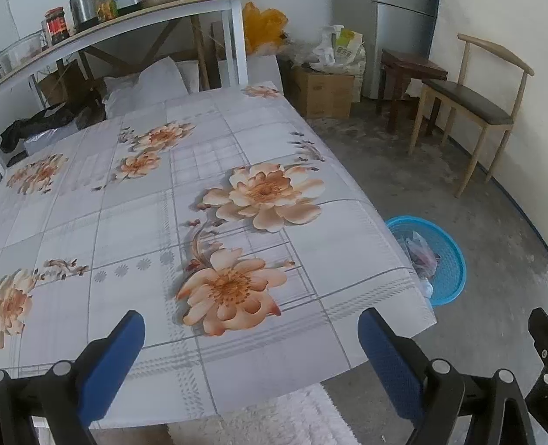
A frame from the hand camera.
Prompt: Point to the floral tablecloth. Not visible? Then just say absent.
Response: <146, 222>

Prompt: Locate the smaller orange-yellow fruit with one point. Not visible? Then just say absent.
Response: absent

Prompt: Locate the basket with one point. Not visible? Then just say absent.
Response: <448, 266>

